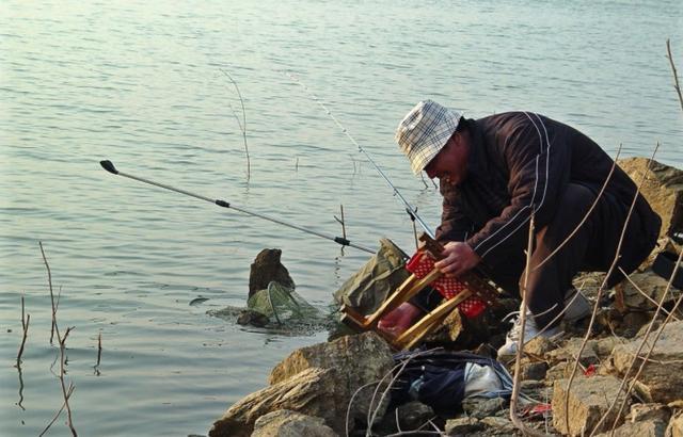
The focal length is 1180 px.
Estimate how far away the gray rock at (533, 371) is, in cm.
492.6
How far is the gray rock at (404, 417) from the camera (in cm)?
446.1
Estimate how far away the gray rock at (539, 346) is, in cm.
509.8
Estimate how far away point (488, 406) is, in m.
4.43
